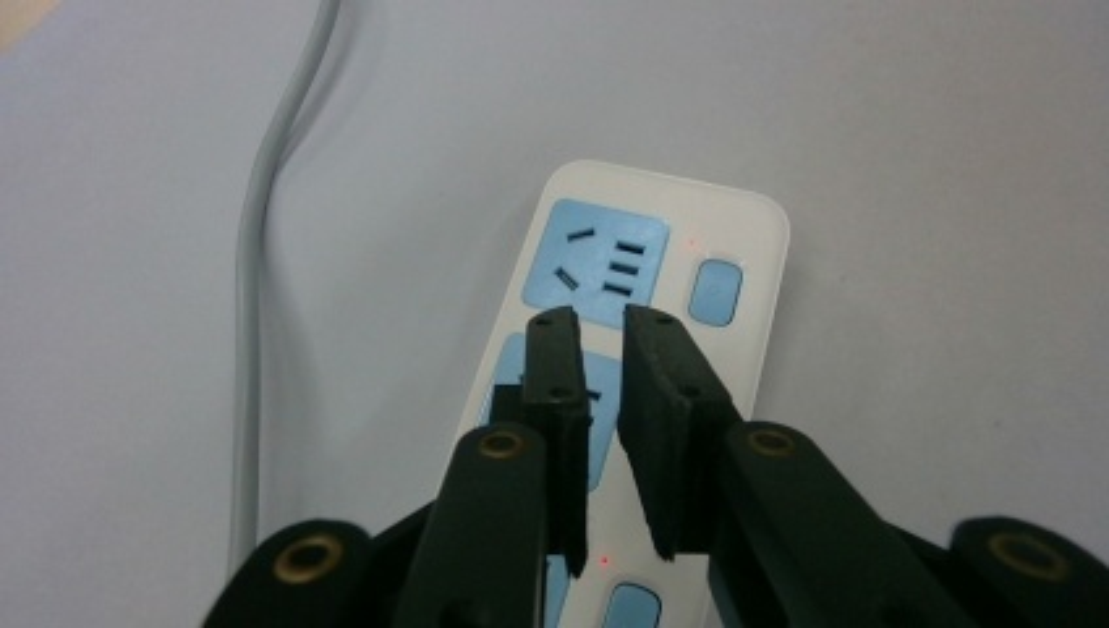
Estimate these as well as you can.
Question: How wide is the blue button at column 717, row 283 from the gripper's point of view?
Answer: 12 millimeters

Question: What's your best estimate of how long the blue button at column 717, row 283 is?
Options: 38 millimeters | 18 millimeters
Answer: 18 millimeters

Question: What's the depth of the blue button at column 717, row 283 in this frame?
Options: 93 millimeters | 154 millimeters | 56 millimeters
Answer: 154 millimeters

